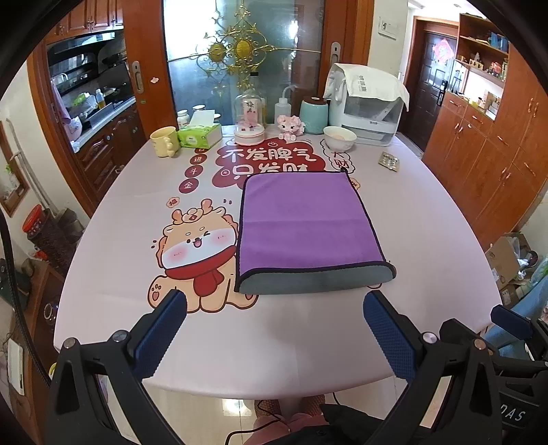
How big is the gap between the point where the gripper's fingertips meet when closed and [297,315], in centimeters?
22.3

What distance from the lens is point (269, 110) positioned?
74.2 cm

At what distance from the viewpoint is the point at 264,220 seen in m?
0.45

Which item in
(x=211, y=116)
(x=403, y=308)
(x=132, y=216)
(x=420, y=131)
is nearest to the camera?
(x=403, y=308)

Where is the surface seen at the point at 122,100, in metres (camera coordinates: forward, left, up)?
(1.397, 1.503, 1.321)

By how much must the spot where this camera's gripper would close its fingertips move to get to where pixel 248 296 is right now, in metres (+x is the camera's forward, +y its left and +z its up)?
(0.213, 0.041, -0.075)

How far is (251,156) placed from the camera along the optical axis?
0.62 m

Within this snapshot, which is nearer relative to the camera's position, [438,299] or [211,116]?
[438,299]

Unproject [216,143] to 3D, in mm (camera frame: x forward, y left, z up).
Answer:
(680, 196, 310)

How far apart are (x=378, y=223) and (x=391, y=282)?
6.08 inches

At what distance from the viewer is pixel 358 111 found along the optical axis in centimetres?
61.0

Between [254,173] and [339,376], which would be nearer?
[339,376]

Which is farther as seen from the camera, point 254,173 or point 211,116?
point 211,116

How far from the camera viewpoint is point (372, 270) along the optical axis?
1.162 feet

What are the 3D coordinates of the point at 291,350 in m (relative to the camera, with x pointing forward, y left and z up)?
(0.288, -0.029, -0.183)

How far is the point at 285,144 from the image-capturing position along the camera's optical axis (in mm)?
675

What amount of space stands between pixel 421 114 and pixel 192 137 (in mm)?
3278

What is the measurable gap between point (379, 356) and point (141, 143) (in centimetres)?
237.1

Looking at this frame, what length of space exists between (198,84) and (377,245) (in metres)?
0.87

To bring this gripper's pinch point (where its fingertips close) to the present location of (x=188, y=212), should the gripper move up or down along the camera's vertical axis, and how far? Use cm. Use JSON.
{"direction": "up", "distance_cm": 8.1}

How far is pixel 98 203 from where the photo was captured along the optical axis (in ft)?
3.72

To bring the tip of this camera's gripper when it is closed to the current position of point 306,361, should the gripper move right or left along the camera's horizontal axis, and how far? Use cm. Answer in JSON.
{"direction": "right", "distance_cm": 5.3}

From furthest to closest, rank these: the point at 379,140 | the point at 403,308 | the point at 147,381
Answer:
the point at 379,140 > the point at 403,308 > the point at 147,381

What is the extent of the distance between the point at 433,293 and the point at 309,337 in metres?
0.29

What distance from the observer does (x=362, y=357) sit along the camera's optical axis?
0.899 ft

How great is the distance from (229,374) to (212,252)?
0.754ft

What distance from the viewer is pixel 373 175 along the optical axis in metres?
0.58
